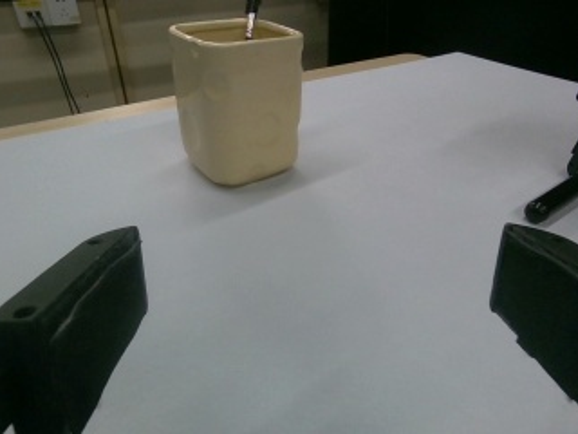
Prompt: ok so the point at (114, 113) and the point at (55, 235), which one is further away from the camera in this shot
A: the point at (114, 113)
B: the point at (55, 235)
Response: A: the point at (114, 113)

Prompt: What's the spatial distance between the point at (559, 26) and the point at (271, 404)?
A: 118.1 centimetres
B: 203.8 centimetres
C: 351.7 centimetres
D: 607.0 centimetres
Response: A: 118.1 centimetres

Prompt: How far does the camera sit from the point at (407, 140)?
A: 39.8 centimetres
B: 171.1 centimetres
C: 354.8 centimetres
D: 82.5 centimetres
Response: A: 39.8 centimetres

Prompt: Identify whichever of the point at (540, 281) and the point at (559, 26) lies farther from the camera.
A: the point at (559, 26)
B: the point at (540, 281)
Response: A: the point at (559, 26)

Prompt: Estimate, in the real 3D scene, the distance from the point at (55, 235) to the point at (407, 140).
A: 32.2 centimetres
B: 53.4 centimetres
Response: A: 32.2 centimetres

